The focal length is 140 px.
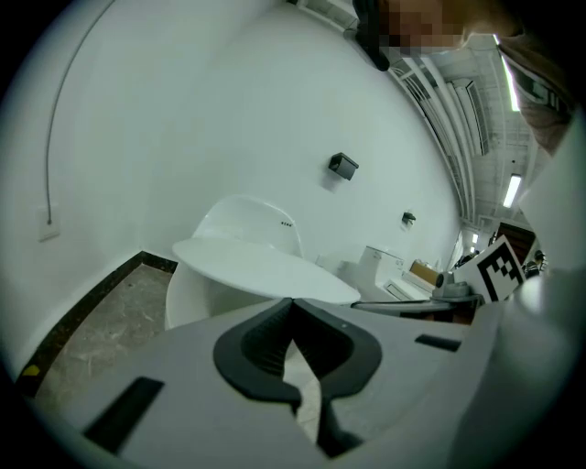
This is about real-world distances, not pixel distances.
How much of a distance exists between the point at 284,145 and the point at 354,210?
724 millimetres

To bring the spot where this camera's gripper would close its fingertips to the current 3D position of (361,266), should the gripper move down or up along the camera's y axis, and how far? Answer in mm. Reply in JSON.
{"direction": "down", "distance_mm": 203}

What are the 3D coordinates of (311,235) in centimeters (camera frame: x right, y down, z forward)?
(14.8, 2.3, 98.8)

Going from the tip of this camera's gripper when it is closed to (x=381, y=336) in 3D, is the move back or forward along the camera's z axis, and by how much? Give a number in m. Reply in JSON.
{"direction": "back", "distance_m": 0.062}

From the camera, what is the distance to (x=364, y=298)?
0.88 m

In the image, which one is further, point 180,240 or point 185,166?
point 180,240

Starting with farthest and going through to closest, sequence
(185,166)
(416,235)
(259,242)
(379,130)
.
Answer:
(416,235), (379,130), (185,166), (259,242)

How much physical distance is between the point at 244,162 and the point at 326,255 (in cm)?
87.4

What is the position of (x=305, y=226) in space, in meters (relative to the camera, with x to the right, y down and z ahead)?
(0.098, -0.041, 0.954)

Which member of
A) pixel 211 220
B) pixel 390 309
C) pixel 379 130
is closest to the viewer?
pixel 390 309

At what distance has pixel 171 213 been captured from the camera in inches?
26.11

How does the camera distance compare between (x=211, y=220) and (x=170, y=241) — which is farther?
(x=170, y=241)

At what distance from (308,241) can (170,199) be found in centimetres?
92.6

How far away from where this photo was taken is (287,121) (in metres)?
0.74

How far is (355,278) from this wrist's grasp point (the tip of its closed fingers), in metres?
1.05

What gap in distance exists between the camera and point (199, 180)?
67.6 centimetres

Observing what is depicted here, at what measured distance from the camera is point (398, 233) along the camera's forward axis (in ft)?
4.42

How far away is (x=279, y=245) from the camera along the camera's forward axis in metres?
0.58

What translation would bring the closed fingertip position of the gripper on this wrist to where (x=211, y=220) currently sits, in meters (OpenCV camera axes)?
(-0.288, -0.097, 0.334)

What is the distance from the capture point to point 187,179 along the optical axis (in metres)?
0.65

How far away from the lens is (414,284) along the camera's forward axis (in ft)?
3.73

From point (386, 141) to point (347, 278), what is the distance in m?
1.36

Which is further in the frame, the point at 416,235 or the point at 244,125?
the point at 416,235

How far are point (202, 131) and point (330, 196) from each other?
916 millimetres

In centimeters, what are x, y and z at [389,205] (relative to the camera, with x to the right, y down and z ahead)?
(97.6, -26.8, 119.1)

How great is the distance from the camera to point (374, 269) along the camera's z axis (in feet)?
2.82

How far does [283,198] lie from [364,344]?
2.815 ft
